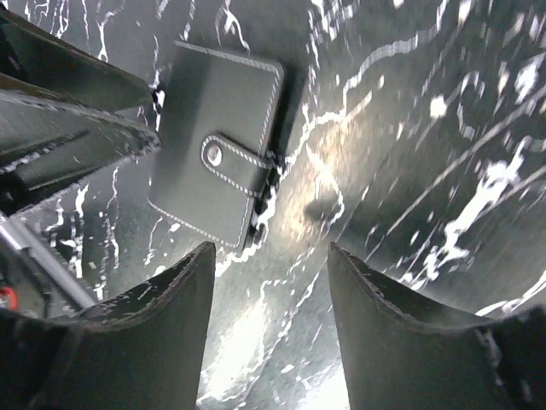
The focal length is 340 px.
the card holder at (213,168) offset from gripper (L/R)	Left by 3 centimeters
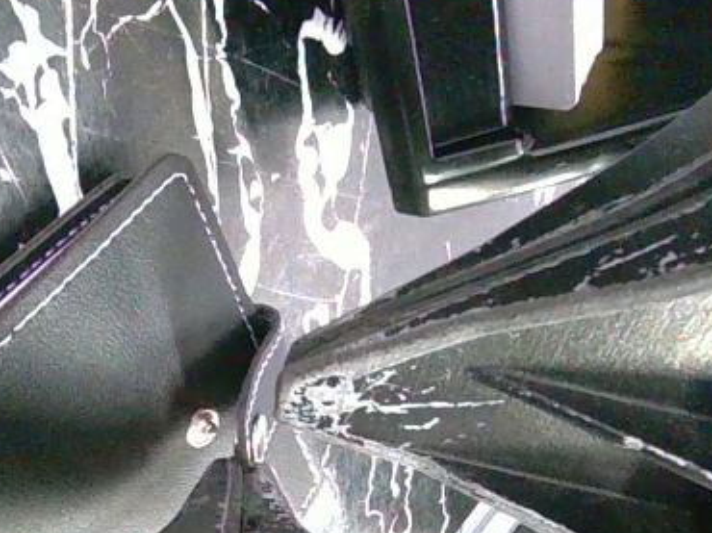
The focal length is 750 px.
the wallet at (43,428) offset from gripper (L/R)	Left by 3 centimeters
